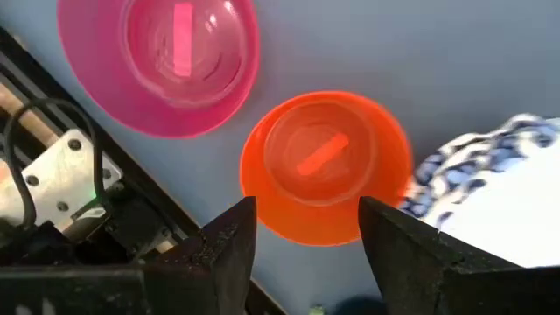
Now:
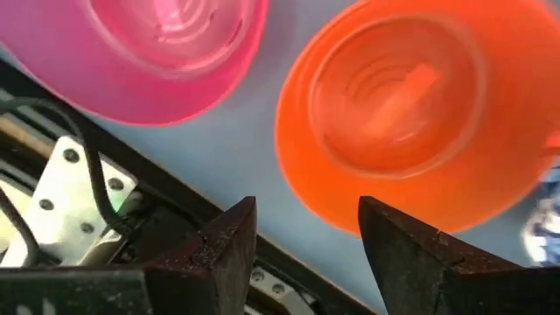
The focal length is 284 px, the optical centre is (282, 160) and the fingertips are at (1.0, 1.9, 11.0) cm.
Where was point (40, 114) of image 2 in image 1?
[61, 110]
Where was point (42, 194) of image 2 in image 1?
[33, 170]
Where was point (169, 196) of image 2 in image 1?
[145, 191]
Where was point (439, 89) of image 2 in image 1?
[349, 151]
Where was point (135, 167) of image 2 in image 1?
[123, 163]
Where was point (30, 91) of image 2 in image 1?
[58, 92]
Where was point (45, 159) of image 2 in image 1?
[41, 142]
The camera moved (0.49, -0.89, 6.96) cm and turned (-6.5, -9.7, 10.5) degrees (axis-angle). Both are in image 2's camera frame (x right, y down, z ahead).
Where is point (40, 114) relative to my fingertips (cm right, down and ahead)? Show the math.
Match in image 1: (61, 110)
Lens distortion: small
Corrected for the turn = (61, 110) rotated by (6.5, 9.7, -10.5) degrees = (119, 117)
Parallax in x = 119 - 40 = 79 px
Pixels from centre = 119 - 282 = -163 px
Depth = (focal length × move right - pixels from centre × move ahead) / parallax = (284 × 0.49 - (-163) × 6.96) / 79 = (139.16 - (-1134.48)) / 79 = 1273.64 / 79 = 16.1 cm
Right of the camera ≈ -13.9 cm
Down from the camera ≈ -2.7 cm
From the fingertips = (right, down, depth) - fingertips = (-13.9, -2.7, 16.1) - (1.0, 1.9, 11.0) = (-14.9, -4.6, 5.1) cm
Would the fingertips close on that exact spot? no
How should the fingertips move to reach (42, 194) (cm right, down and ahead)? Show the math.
Match in image 1: (33, 170)
Lens distortion: small
Corrected for the turn = (33, 170) rotated by (6.5, 9.7, -10.5) degrees = (111, 174)
Parallax in x = 111 - 42 = 69 px
Pixels from centre = 111 - 282 = -171 px
Depth = (focal length × move right - pixels from centre × move ahead) / parallax = (284 × 0.49 - (-171) × 6.96) / 69 = (139.16 - (-1190.16)) / 69 = 1329.32 / 69 = 19.3 cm
Right of the camera ≈ -16.5 cm
Down from the camera ≈ 2.4 cm
From the fingertips = (right, down, depth) - fingertips = (-16.5, 2.4, 19.3) - (1.0, 1.9, 11.0) = (-17.5, 0.5, 8.3) cm
Would the fingertips close on that exact spot? no
